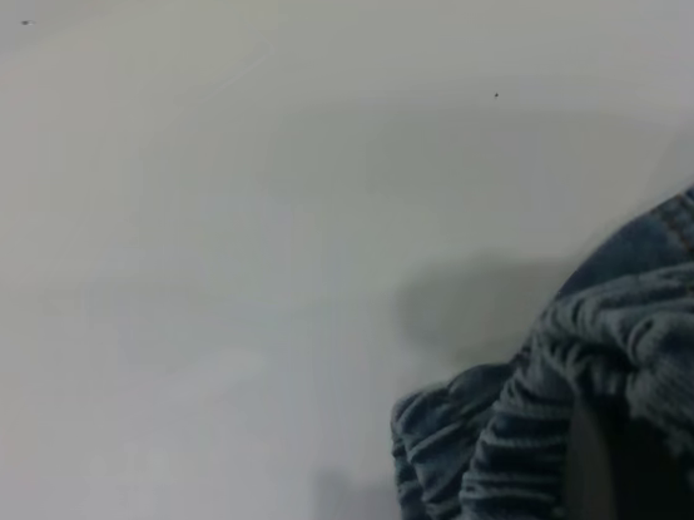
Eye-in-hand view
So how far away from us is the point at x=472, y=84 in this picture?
It's 0.234 metres away.
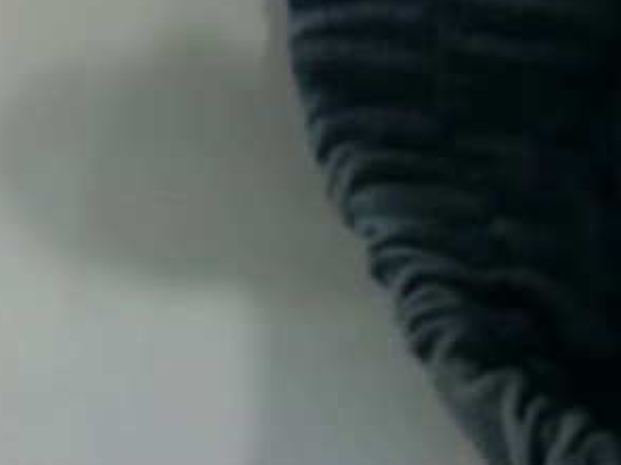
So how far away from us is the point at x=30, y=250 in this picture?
It's 0.181 metres away.
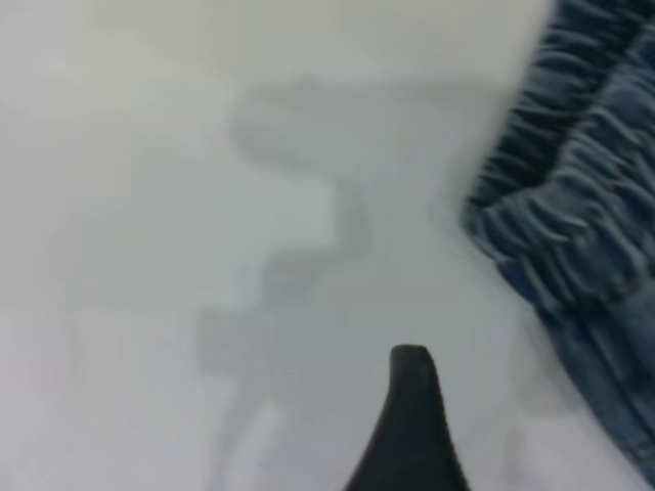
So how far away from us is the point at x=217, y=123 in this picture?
It's 0.207 metres away.
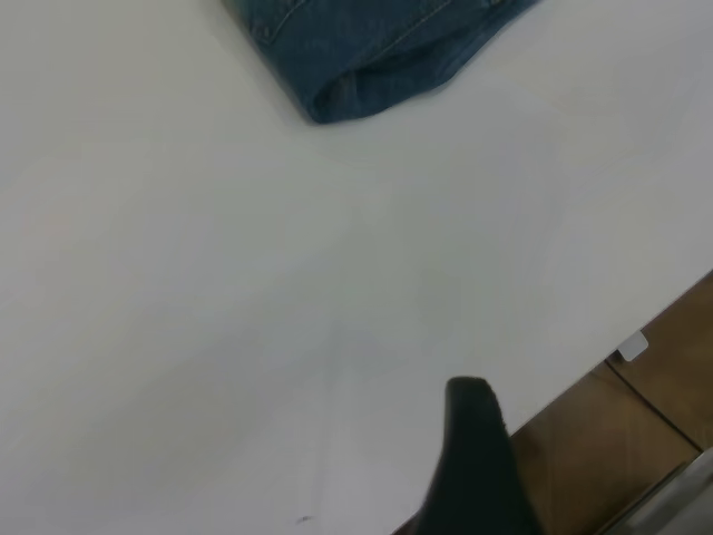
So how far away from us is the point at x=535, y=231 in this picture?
It's 0.485 metres away.
